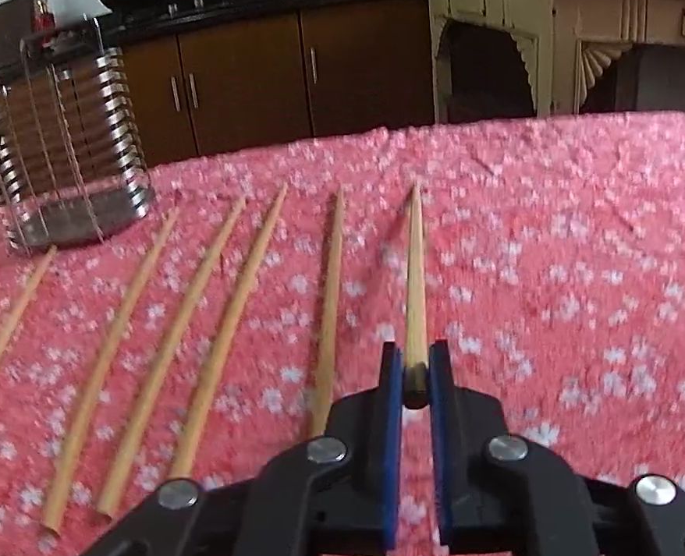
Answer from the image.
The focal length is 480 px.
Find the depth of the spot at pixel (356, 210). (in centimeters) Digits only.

33.0

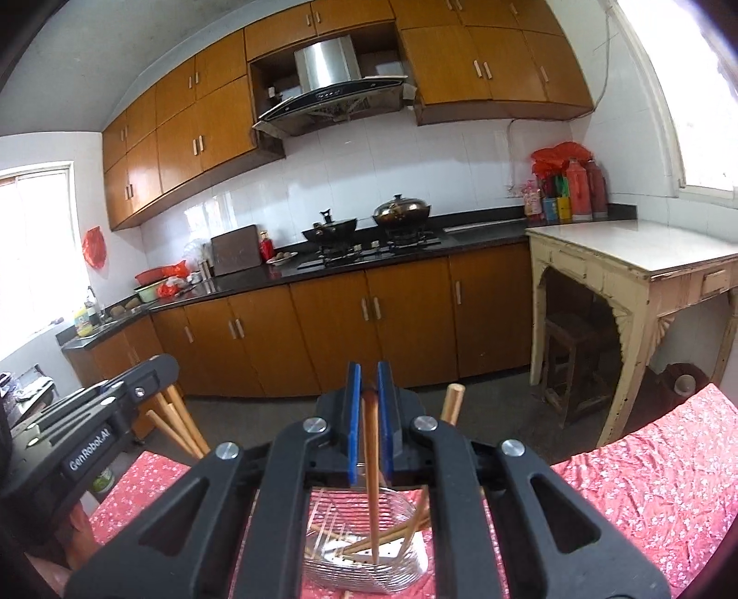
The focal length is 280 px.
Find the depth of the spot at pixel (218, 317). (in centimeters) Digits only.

141.8

